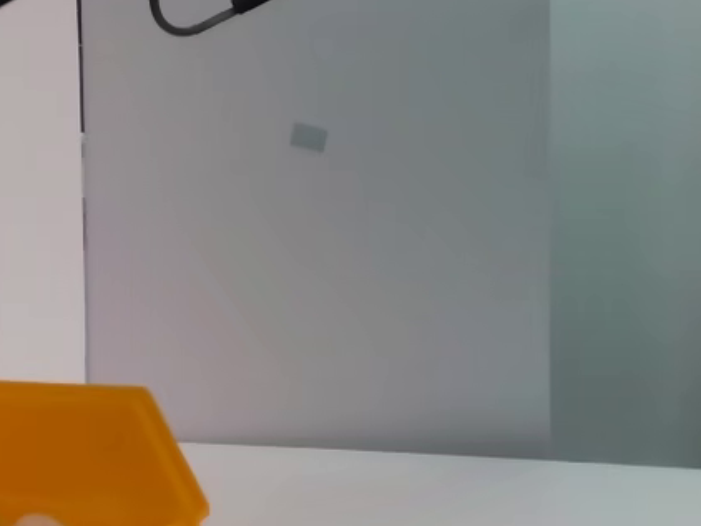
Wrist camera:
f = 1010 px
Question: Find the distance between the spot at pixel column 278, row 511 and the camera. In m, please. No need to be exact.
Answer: 0.7 m.

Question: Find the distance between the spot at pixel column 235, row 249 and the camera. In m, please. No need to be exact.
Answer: 0.9 m.

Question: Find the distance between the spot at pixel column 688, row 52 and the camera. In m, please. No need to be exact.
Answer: 2.6 m.

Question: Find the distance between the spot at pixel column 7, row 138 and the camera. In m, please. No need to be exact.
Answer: 0.8 m.

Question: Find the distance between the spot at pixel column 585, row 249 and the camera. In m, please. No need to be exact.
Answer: 2.7 m.

